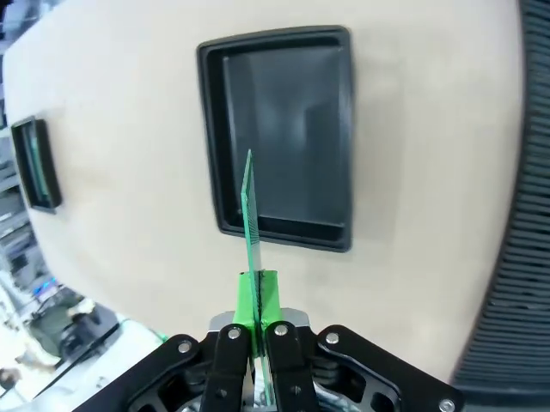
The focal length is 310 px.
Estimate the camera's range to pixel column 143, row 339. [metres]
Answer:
0.773 m.
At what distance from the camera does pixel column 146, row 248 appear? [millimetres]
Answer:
428 mm.
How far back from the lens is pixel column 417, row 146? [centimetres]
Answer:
23.9 cm.
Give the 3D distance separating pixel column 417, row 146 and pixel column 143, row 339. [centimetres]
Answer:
83.7 cm.
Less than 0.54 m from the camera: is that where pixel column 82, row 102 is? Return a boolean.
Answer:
True
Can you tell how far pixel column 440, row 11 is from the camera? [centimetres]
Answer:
18.6 cm.
